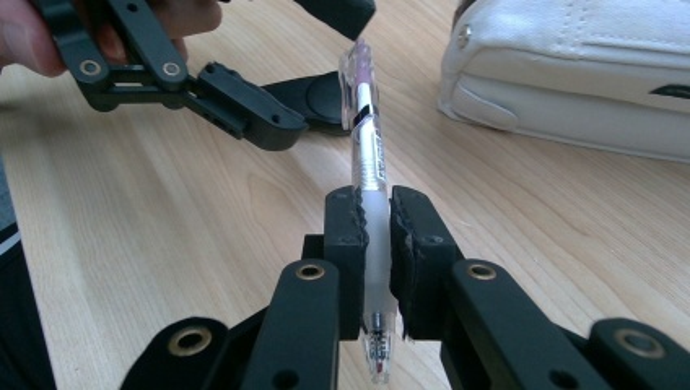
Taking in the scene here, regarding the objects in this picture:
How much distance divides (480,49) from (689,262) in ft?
0.51

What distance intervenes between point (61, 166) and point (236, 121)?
154mm

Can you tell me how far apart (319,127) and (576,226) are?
0.16 metres

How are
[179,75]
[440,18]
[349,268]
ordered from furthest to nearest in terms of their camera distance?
[440,18], [179,75], [349,268]

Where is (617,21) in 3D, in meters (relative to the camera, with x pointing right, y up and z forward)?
(0.103, 0.065, 0.132)

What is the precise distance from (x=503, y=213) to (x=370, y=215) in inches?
5.35

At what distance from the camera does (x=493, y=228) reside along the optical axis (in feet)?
0.64

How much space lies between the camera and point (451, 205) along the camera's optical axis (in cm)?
20.3

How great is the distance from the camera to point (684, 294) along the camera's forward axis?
173 mm

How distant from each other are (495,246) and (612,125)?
96mm

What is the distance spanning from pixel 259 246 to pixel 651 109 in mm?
215

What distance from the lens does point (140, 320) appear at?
0.17 m

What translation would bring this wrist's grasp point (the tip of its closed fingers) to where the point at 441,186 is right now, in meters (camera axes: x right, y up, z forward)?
(0.049, 0.012, 0.098)

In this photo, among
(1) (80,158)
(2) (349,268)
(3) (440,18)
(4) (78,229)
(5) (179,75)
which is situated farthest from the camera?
(3) (440,18)

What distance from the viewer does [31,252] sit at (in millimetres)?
195

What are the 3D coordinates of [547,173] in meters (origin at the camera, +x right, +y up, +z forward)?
(0.123, 0.013, 0.213)

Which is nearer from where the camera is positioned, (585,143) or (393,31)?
(585,143)

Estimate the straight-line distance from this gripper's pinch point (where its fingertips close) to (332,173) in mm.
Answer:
108

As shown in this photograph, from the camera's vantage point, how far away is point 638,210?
0.20m

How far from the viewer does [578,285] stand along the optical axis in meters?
0.18

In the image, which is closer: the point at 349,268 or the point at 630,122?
the point at 349,268

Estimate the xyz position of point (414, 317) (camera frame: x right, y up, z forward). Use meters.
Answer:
(0.015, -0.027, 0.077)

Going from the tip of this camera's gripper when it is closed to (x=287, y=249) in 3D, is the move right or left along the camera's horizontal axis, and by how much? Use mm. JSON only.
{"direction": "left", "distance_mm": 40}

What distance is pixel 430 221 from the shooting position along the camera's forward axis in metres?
0.08

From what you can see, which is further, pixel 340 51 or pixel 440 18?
pixel 440 18

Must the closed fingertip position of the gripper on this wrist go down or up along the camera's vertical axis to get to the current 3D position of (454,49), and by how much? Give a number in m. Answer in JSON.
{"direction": "up", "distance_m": 0.079}

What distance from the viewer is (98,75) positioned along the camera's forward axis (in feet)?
0.41
